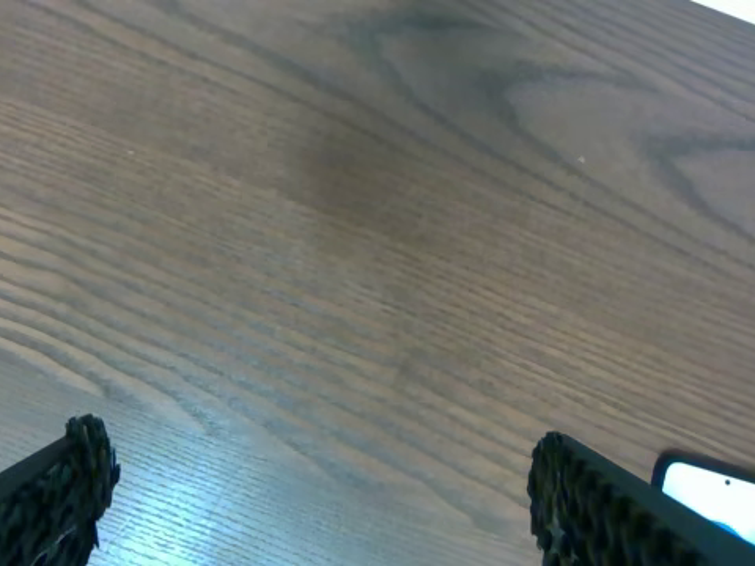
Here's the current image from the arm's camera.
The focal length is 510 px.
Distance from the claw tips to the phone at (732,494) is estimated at 0.314 m.
